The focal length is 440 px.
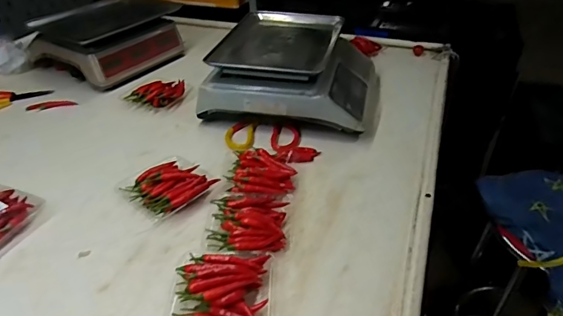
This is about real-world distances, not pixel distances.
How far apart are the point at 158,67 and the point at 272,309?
2.651ft

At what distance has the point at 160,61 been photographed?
1177mm

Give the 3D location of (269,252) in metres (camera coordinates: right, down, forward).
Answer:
(-0.016, 0.130, 0.598)

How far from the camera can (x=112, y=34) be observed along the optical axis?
1086 millimetres

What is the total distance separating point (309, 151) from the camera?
2.697 ft

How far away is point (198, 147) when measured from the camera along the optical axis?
845 mm

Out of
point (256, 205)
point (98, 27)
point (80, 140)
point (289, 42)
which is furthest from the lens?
point (98, 27)

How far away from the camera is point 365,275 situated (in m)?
0.589

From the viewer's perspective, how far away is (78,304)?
0.558 meters

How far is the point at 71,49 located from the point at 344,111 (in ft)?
2.188

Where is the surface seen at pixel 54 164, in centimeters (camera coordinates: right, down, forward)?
(-42.6, 1.1, 81.6)

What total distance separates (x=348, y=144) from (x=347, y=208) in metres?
0.189

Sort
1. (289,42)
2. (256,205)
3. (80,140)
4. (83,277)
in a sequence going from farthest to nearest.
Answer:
(289,42)
(80,140)
(256,205)
(83,277)

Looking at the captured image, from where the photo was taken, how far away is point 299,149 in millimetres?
820

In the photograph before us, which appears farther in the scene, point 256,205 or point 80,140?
point 80,140

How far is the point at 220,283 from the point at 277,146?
0.355m

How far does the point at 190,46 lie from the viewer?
127.4 centimetres

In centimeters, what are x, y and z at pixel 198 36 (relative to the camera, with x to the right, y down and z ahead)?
(-25.2, -37.0, 133.6)

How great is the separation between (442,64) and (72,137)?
931mm

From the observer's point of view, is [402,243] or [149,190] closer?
[402,243]

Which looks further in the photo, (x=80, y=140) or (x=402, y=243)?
(x=80, y=140)

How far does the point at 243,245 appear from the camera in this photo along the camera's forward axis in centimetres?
60.3

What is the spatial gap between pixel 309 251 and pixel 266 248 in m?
0.063
